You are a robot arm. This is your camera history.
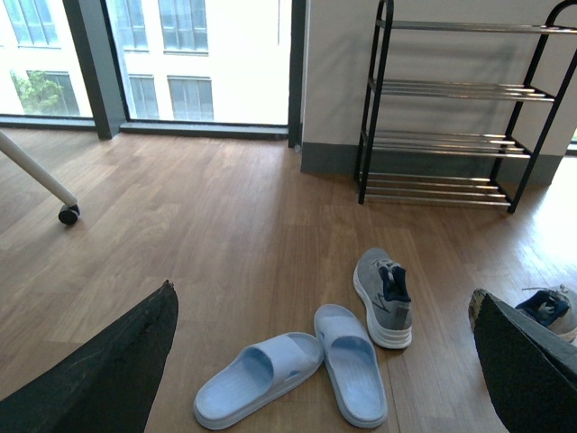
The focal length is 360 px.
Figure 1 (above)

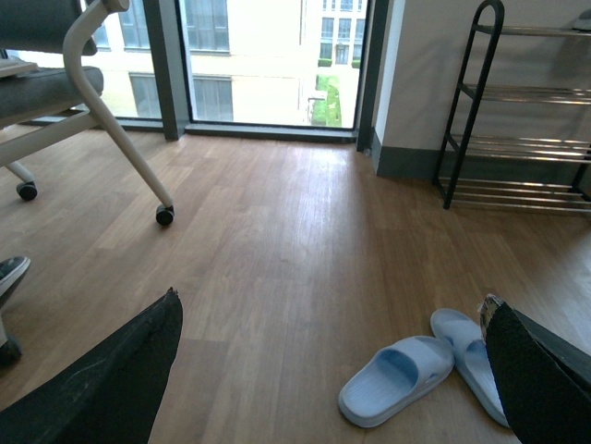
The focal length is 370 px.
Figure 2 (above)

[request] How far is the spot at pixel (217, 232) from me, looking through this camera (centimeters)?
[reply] 99.3 centimetres or so.
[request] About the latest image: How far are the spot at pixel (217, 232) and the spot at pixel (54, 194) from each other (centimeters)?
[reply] That's roughly 58.9 centimetres.
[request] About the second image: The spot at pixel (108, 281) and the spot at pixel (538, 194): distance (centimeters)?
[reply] Around 132.6 centimetres.
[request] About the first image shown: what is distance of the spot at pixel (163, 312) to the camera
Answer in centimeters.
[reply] Roughly 8.9 centimetres.
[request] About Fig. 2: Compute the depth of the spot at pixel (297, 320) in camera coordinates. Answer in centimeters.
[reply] Around 73.4 centimetres.
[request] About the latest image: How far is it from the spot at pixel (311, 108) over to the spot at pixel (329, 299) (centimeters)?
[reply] I'd say 129.4 centimetres.
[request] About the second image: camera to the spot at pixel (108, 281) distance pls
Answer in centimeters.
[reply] It's roughly 81.6 centimetres from the lens.
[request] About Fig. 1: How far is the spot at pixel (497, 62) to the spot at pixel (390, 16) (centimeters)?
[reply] ~43.5 centimetres
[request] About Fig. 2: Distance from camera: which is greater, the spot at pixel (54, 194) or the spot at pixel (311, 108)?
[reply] That's the spot at pixel (311, 108).
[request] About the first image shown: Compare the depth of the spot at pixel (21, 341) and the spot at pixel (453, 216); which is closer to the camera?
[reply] The spot at pixel (21, 341), by the look of it.
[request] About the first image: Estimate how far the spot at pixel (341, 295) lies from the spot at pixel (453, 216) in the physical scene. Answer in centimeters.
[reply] Looks like 49.5 centimetres.
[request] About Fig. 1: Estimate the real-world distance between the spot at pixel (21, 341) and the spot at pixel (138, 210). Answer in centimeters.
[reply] Approximately 50.6 centimetres.
